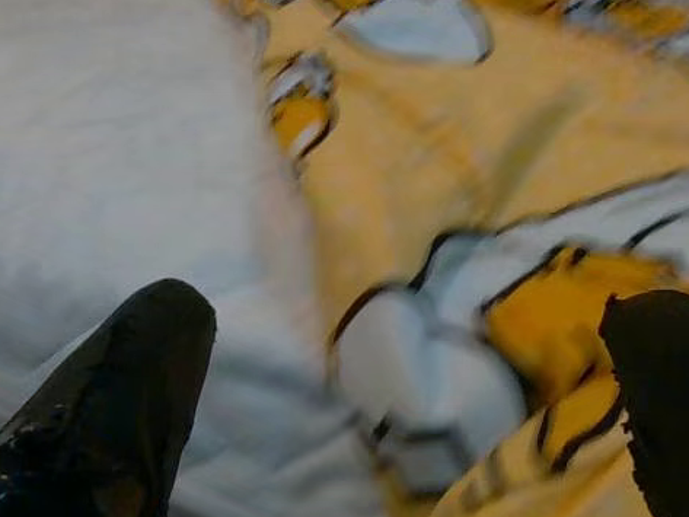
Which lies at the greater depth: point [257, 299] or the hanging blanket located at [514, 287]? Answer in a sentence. The more distant is point [257, 299].
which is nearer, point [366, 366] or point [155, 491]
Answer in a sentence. It looks like point [155, 491] is nearer.
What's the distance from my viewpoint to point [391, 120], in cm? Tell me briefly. 37.2 cm or so.
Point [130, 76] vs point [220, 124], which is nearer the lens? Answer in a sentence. Point [220, 124] is closer to the camera.
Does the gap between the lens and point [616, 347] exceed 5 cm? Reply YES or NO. YES
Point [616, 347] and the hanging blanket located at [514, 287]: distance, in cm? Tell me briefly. Best guess: 20.9 cm.
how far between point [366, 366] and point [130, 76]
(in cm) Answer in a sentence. My estimate is 42.6 cm.
